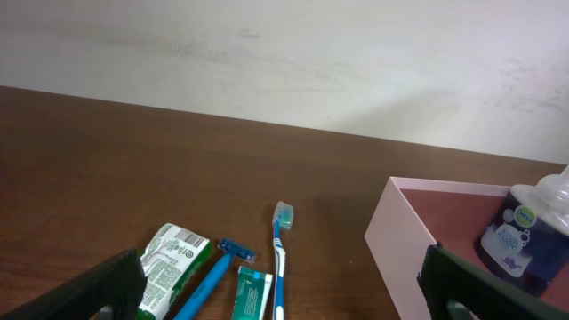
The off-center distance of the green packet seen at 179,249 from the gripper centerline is ninety-six millimetres left.
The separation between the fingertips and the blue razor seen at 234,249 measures two hundred nineteen millimetres.
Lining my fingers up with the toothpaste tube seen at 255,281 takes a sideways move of twenty-eight millimetres left.
